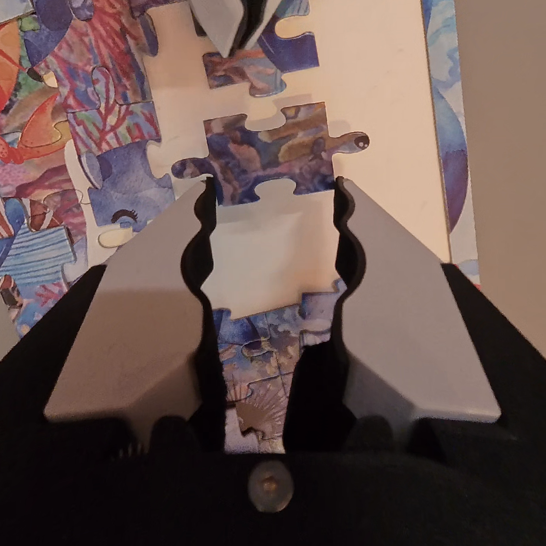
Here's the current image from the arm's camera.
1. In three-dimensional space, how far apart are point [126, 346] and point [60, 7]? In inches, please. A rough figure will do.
5 inches
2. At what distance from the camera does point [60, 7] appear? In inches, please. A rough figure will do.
5 inches
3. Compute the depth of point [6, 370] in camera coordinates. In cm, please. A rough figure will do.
7 centimetres
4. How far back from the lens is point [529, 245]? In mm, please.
191 millimetres
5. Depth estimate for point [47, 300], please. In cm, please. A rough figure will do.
17 centimetres
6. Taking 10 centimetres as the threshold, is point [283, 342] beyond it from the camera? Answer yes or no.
yes
